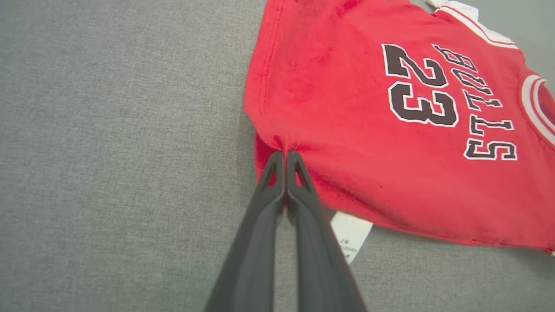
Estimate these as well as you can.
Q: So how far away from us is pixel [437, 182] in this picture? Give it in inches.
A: ~8.1 inches
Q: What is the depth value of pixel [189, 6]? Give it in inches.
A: ~8.6 inches
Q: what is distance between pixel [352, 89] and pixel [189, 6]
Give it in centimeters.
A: ~18.5 centimeters
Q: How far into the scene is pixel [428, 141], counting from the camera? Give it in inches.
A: ~8.7 inches
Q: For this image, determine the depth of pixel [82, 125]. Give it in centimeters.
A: ~16.3 centimeters
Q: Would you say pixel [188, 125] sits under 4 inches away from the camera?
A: no
